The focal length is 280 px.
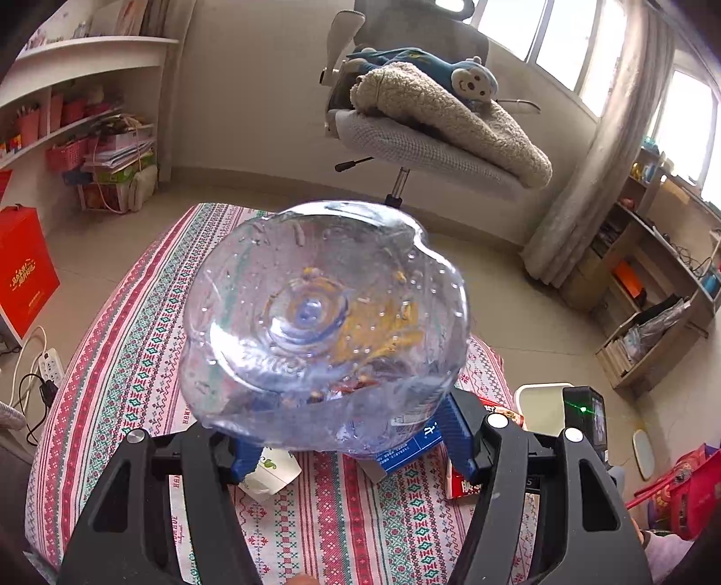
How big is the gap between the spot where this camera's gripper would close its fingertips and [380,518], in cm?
20.3

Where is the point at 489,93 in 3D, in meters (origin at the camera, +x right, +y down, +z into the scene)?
(0.302, -0.460, 0.441)

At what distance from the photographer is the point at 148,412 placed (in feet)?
0.716

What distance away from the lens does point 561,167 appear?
1107mm

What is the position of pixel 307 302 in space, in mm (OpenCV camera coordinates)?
(-14, 1, 79)

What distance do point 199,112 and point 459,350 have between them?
1385 millimetres

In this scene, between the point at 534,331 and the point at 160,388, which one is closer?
the point at 160,388

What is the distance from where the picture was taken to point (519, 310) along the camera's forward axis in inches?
42.82

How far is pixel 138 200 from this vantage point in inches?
33.59

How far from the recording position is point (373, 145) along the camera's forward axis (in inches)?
17.31

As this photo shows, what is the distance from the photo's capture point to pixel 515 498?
0.147ft

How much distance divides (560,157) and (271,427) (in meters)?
1.730

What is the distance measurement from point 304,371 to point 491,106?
743 millimetres

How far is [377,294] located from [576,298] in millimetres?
1781

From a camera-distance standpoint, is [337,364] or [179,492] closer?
[337,364]

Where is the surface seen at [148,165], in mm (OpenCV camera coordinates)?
(-904, -584, 864)

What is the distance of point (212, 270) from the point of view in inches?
3.16

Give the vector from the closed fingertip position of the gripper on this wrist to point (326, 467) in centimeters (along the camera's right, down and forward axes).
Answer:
(-2.8, 13.8, 11.3)

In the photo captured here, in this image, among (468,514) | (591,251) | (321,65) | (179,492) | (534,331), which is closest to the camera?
(179,492)

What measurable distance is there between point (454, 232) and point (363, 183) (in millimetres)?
556

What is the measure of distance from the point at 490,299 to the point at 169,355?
1.134 metres

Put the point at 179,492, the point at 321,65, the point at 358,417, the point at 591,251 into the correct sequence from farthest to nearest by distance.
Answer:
the point at 591,251
the point at 321,65
the point at 179,492
the point at 358,417

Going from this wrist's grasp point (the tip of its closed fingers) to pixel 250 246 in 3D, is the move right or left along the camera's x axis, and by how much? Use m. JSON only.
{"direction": "left", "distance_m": 0.033}

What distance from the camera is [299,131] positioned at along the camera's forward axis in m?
1.040

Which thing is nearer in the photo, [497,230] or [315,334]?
[315,334]

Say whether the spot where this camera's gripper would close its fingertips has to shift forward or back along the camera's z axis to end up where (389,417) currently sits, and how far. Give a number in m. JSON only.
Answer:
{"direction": "back", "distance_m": 0.062}

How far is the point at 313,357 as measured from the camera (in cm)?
7.2
